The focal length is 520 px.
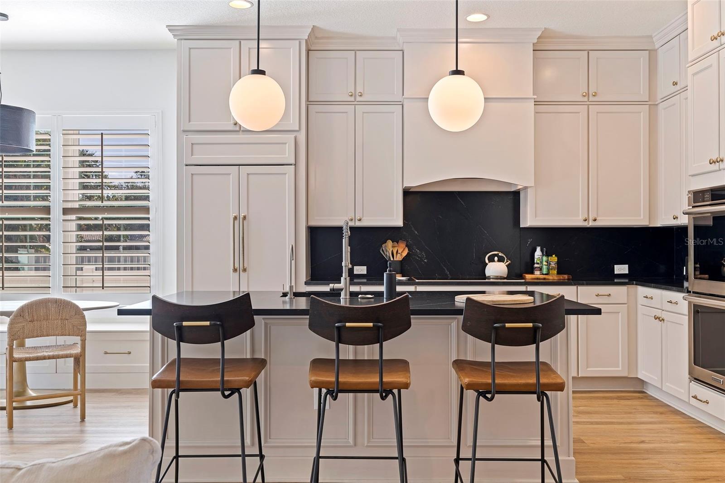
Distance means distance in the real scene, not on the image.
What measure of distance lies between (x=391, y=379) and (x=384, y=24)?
2.90 metres

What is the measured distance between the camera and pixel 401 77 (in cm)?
423

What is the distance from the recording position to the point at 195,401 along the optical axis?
2.52 metres

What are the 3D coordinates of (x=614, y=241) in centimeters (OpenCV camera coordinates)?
(223, 0, 455)

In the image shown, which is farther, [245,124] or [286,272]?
[286,272]

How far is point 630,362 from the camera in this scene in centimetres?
409

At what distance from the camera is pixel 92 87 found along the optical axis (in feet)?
14.8

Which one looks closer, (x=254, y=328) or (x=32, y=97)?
(x=254, y=328)

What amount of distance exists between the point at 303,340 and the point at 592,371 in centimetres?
268

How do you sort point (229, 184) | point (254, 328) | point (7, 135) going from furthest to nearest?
point (229, 184), point (7, 135), point (254, 328)

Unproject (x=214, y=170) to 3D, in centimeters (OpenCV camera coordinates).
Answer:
(-115, -55, 400)

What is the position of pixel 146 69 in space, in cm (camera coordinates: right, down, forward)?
(-190, -151, 452)

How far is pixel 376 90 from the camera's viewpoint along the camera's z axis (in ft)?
13.9

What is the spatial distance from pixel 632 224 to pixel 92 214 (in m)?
4.61

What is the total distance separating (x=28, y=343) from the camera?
14.3 feet

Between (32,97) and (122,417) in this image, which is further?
(32,97)

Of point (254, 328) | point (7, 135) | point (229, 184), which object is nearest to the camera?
point (254, 328)

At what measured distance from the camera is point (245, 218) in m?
3.99

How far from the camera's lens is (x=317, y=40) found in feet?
13.8

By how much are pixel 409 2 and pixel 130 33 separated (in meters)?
2.24

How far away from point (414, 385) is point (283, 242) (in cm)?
185

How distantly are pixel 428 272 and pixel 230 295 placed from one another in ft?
7.21

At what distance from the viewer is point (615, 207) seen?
4262 mm
